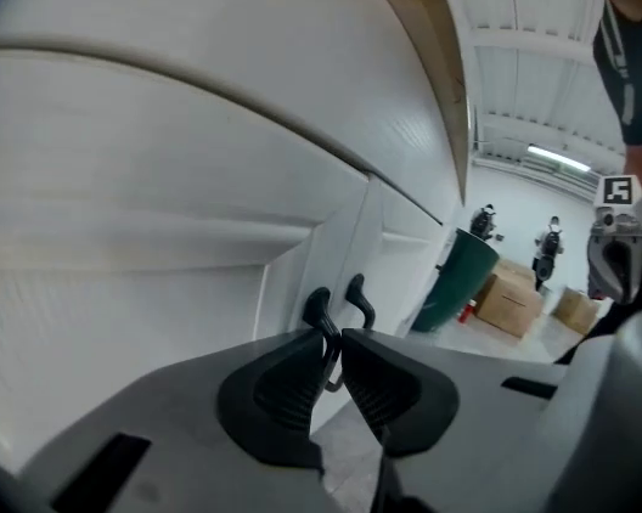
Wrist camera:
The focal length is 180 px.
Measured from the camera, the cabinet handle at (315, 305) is 0.110 m away.
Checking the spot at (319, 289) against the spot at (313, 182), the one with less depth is the spot at (313, 182).
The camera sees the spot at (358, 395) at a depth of 0.087 m.
